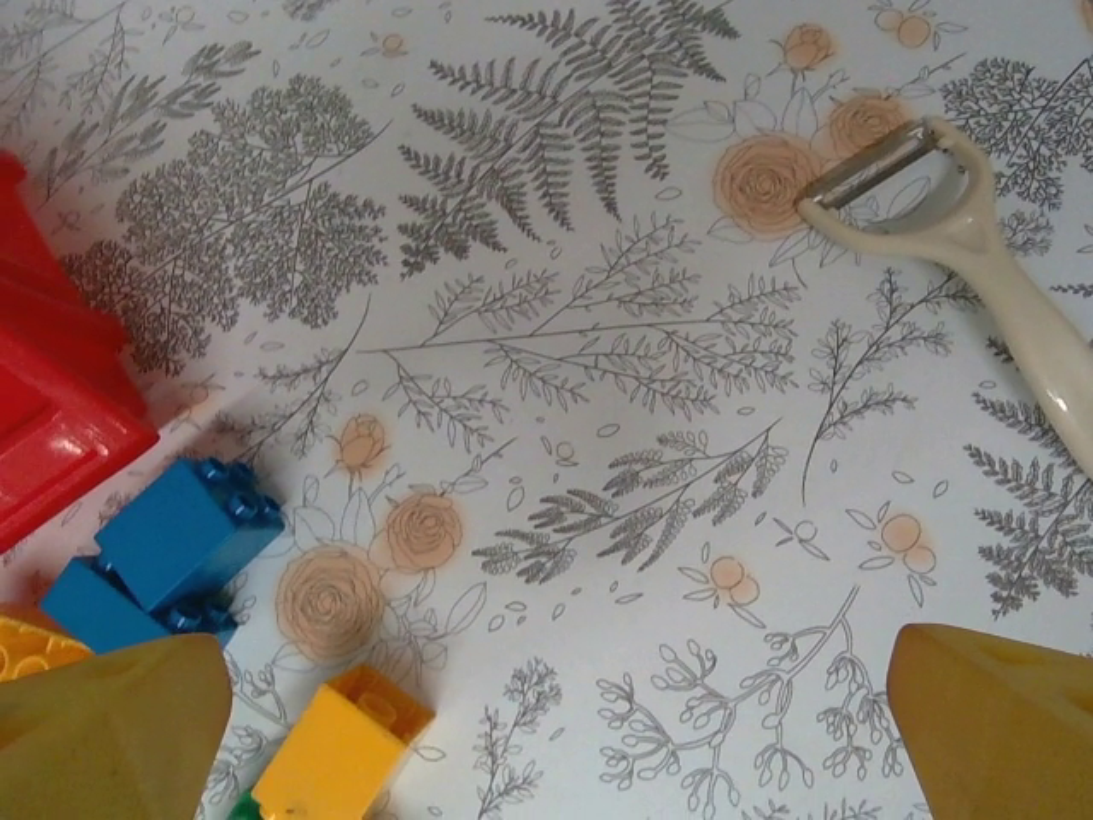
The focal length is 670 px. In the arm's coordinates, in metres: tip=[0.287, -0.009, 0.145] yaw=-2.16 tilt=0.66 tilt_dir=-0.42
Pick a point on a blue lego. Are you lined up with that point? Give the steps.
Blue lego: pixel (89, 598)
Spot straight below the gripper: (606, 597)
Offset right in the image: about -0.162 m
Offset up in the image: about 0.003 m
Image right, in the arm's axes = (cos(yaw), sin(yaw)) = (cos(-2.16), sin(-2.16)) = (-0.556, -0.831)
Image up, in the arm's axes = (-sin(yaw), cos(yaw)) = (0.831, -0.556)
Move = offset right * image right + offset up * image up = -0.162 * (-0.556, -0.831) + 0.003 * (0.831, -0.556) = (0.093, 0.133) m
New position = tip + move = (0.287, -0.009) + (0.093, 0.133) = (0.380, 0.124) m
Distance to move = sqrt(0.093^2 + 0.133^2) = 0.162 m
Lined up (within 0.02 m)? 0.162 >= 0.02, so no
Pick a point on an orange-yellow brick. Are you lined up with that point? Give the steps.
Orange-yellow brick: pixel (335, 761)
Spot straight below the gripper: (606, 597)
Offset right in the image: about -0.078 m
Offset up in the image: about -0.044 m
Image right, in the arm's axes = (cos(yaw), sin(yaw)) = (cos(-2.16), sin(-2.16)) = (-0.556, -0.831)
Image up, in the arm's axes = (-sin(yaw), cos(yaw)) = (0.831, -0.556)
Move = offset right * image right + offset up * image up = -0.078 * (-0.556, -0.831) + (-0.044) * (0.831, -0.556) = (0.007, 0.089) m
New position = tip + move = (0.287, -0.009) + (0.007, 0.089) = (0.294, 0.080) m
Distance to move = sqrt(0.007^2 + 0.089^2) = 0.089 m
Lined up (within 0.02 m)? 0.089 >= 0.02, so no
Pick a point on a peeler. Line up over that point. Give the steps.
Peeler: pixel (962, 240)
Spot straight below the gripper: (606, 597)
Offset right in the image: about 0.118 m
Offset up in the image: about 0.110 m
Image right, in the arm's axes = (cos(yaw), sin(yaw)) = (cos(-2.16), sin(-2.16)) = (-0.556, -0.831)
Image up, in the arm's axes = (-sin(yaw), cos(yaw)) = (0.831, -0.556)
Move = offset right * image right + offset up * image up = 0.118 * (-0.556, -0.831) + 0.110 * (0.831, -0.556) = (0.026, -0.159) m
New position = tip + move = (0.287, -0.009) + (0.026, -0.159) = (0.313, -0.168) m
Distance to move = sqrt(0.026^2 + (-0.159)^2) = 0.161 m
Lined up to begin with (within 0.02 m)? 0.161 >= 0.02, so no
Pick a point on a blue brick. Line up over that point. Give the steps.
Blue brick: pixel (198, 525)
Spot straight below the gripper: (606, 597)
Offset right in the image: about -0.126 m
Offset up in the image: about 0.024 m
Image right, in the arm's axes = (cos(yaw), sin(yaw)) = (cos(-2.16), sin(-2.16)) = (-0.556, -0.831)
Image up, in the arm's axes = (-sin(yaw), cos(yaw)) = (0.831, -0.556)
Move = offset right * image right + offset up * image up = -0.126 * (-0.556, -0.831) + 0.024 * (0.831, -0.556) = (0.090, 0.091) m
New position = tip + move = (0.287, -0.009) + (0.090, 0.091) = (0.377, 0.082) m
Distance to move = sqrt(0.090^2 + 0.091^2) = 0.128 m
Lined up to begin with (within 0.02 m)? 0.128 >= 0.02, so no
